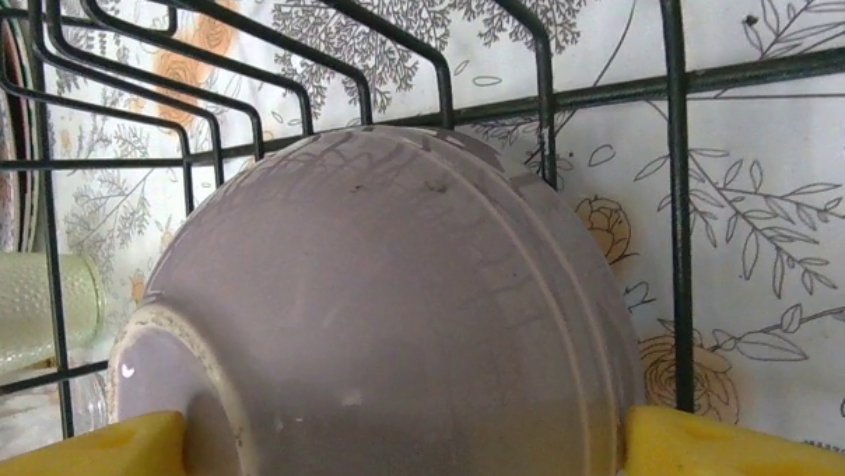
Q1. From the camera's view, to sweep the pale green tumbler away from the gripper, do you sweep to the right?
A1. no

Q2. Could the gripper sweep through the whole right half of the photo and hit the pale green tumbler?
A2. no

